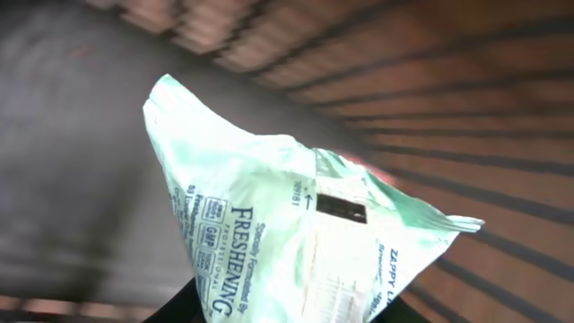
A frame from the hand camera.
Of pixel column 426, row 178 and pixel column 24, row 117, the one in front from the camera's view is pixel column 24, row 117.
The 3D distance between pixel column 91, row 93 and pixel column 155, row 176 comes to 80 millimetres.
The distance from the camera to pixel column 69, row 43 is 212 millimetres.
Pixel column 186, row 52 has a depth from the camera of 241 millimetres.
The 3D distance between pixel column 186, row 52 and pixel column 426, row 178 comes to 249 millimetres.
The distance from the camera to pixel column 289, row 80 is 242 millimetres.
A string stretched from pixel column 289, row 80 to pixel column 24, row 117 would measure 199 millimetres.
